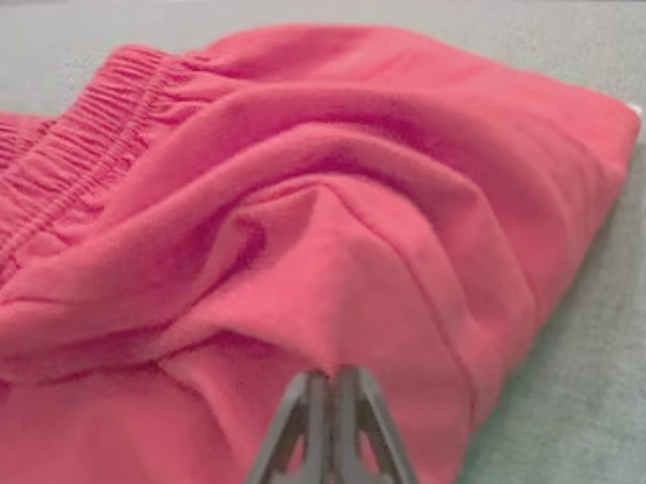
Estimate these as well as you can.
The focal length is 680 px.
Estimate depth: the spot at (60, 439). Answer: 0.135 meters
the spot at (537, 469) further from lens than the spot at (407, 19)
True or false? Answer: false
Distance of the spot at (259, 178) from the lens? Answer: 0.125 meters
Could you estimate how far the spot at (628, 189) is from the camera? Answer: 0.190 meters
How far back from the lens is the spot at (166, 341)? Answer: 0.124 meters
From this vantage point, how far off is the spot at (509, 365)? Answer: 0.130 meters
